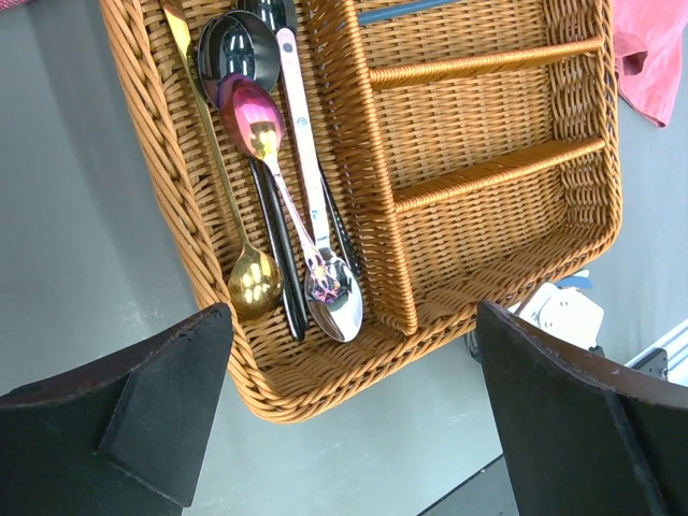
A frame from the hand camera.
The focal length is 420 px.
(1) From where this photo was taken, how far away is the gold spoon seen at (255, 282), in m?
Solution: 0.272 m
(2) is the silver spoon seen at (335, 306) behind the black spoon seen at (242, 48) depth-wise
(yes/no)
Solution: yes
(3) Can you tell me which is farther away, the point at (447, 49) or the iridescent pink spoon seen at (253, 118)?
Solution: the point at (447, 49)
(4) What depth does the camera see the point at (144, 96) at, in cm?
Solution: 19.3 cm
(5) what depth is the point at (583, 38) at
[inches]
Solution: 14.8 in
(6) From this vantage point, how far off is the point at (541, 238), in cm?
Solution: 43.4 cm
